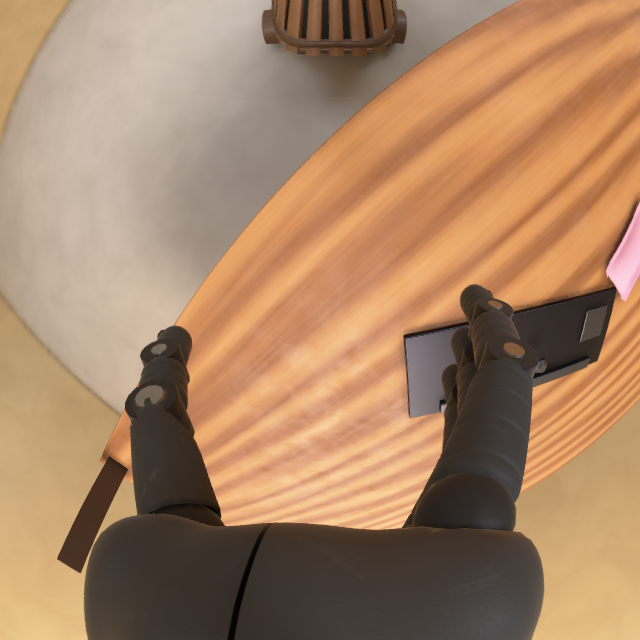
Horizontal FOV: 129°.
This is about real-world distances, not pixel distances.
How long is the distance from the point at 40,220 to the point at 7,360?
3.187 feet

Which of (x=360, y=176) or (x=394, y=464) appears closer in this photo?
(x=360, y=176)

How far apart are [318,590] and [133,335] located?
157.5cm

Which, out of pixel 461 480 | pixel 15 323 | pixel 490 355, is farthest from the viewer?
pixel 15 323

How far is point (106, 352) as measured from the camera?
133.0 centimetres

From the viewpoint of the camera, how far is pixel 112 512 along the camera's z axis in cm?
109.3

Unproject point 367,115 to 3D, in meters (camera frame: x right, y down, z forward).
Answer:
(0.040, -0.173, 0.195)

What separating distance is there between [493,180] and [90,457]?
83.75 inches

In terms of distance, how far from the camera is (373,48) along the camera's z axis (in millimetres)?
499

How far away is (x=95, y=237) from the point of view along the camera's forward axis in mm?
1011

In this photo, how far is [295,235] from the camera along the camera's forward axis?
25.0 cm

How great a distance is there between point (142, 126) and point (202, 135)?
11.56 inches

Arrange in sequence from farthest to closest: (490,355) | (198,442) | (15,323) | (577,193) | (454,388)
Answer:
(15,323)
(198,442)
(577,193)
(454,388)
(490,355)

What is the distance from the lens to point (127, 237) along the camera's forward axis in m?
1.02

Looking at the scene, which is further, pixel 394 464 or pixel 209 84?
pixel 209 84

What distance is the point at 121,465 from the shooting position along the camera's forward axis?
48.7 centimetres

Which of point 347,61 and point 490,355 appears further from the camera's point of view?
point 347,61

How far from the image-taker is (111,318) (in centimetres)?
121.8

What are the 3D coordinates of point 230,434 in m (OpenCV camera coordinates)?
(-0.134, 0.171, 0.387)

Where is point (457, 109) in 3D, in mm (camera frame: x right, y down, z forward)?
(123, -188, 184)

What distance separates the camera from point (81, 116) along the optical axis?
0.72 meters

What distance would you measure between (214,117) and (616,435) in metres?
2.50

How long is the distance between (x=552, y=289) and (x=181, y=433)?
376mm
